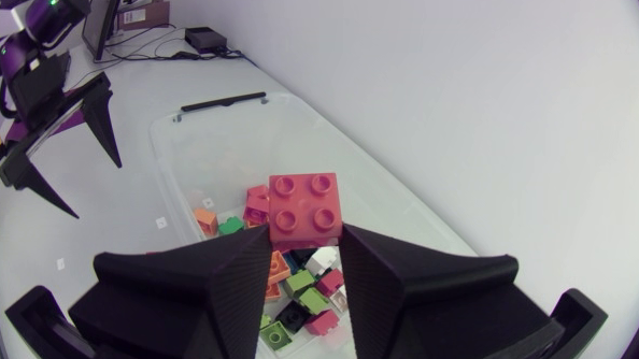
which is nearer, the spot at x=312, y=167 or the spot at x=481, y=192
[A] the spot at x=481, y=192 [B] the spot at x=312, y=167
[B] the spot at x=312, y=167

Tell me the distance from the camera to the spot at x=313, y=336.
[A] 51 centimetres [B] 14 centimetres [C] 27 centimetres
[C] 27 centimetres

Estimate depth: the spot at x=435, y=146.
[A] 161 centimetres [B] 25 centimetres [C] 47 centimetres [D] 87 centimetres
[C] 47 centimetres

Can you tell how far the spot at x=284, y=109 is from the camera?
[A] 31 centimetres [B] 143 centimetres [C] 66 centimetres [D] 309 centimetres
[A] 31 centimetres

How far does the camera sit from the spot at x=142, y=34?
[A] 259 centimetres [B] 84 centimetres [C] 122 centimetres [D] 178 centimetres
[B] 84 centimetres

